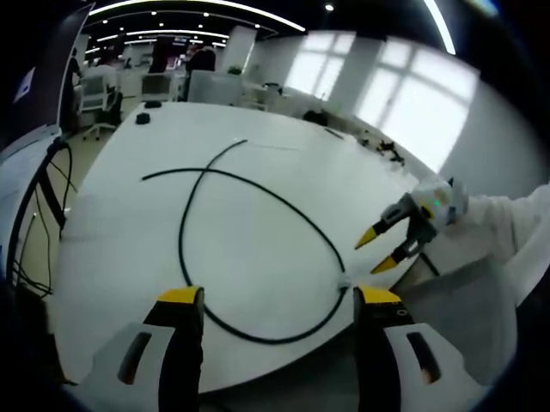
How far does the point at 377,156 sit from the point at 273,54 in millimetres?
4228

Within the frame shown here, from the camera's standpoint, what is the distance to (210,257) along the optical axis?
245 mm

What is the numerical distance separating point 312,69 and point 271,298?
384.5cm

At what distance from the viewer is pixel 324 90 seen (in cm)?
267.8

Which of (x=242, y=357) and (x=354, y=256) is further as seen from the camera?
(x=354, y=256)

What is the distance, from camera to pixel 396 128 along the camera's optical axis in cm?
187.3

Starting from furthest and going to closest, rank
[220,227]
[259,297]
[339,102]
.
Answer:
[339,102], [220,227], [259,297]

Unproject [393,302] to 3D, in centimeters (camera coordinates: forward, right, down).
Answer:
(7.9, 6.8, 5.6)

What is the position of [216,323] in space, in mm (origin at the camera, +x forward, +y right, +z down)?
(178, -72, 140)

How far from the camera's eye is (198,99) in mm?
1033

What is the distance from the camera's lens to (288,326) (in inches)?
7.97

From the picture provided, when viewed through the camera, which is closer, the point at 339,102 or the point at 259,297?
the point at 259,297

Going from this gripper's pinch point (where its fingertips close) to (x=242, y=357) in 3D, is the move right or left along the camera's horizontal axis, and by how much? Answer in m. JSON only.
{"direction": "left", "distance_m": 0.043}

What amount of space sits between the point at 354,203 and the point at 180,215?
469mm

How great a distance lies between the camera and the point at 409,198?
0.779 ft

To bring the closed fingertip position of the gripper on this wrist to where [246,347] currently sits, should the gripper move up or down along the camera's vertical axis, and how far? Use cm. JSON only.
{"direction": "down", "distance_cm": 10.8}

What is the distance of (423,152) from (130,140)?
2631 mm

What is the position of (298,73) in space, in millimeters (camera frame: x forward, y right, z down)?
(3041, 453, -2801)

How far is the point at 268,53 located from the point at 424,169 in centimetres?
467.4

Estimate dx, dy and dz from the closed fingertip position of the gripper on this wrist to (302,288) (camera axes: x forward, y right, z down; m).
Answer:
(0.140, 0.036, 0.067)

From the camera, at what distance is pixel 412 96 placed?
5.063 ft

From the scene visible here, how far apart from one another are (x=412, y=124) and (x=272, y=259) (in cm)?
250.8

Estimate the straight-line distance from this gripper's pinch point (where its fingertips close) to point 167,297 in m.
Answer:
0.07

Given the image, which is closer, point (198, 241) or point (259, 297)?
point (259, 297)

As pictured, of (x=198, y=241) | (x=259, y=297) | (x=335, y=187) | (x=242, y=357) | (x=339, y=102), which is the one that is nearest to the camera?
(x=242, y=357)

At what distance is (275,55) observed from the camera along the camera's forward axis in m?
3.46

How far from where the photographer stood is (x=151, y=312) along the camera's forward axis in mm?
63
